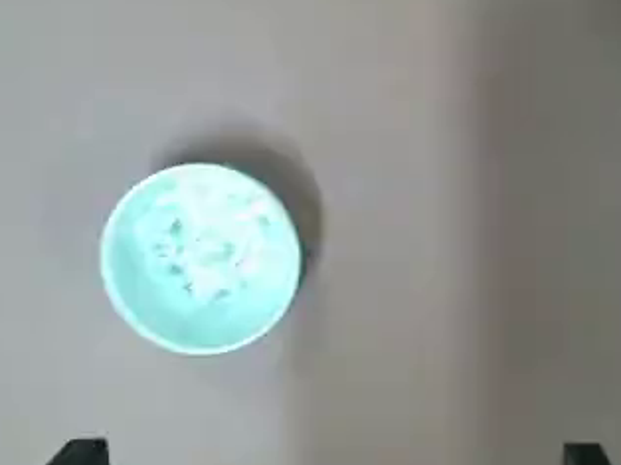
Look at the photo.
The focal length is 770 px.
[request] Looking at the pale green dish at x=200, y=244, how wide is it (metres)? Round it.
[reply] 0.14 metres
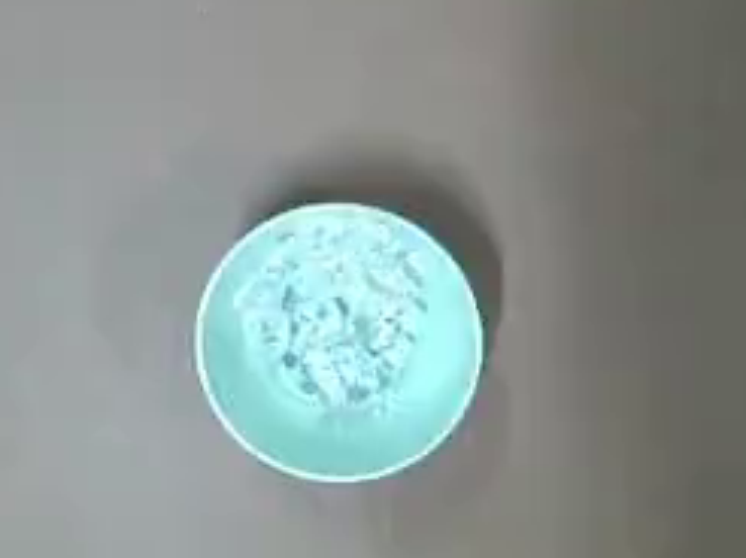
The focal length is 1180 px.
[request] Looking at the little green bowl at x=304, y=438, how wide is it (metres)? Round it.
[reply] 0.14 metres
